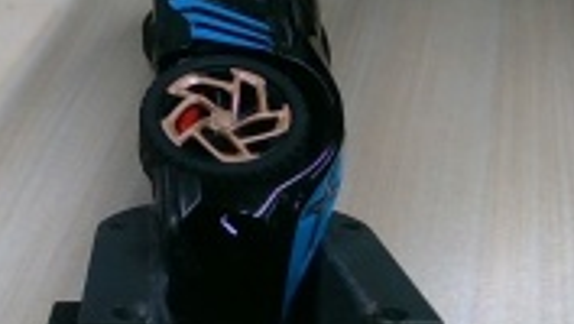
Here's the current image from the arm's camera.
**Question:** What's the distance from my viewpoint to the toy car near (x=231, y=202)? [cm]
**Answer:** Around 7.5 centimetres.

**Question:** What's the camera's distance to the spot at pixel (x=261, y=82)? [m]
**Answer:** Looks like 0.080 metres.

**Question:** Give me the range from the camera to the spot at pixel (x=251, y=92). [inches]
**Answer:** It's about 3.1 inches away.

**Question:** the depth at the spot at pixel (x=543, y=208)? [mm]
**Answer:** It's roughly 172 millimetres from the lens.

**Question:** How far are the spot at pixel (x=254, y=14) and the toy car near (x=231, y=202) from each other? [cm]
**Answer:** ~2.7 centimetres

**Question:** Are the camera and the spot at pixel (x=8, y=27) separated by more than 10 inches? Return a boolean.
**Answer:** False

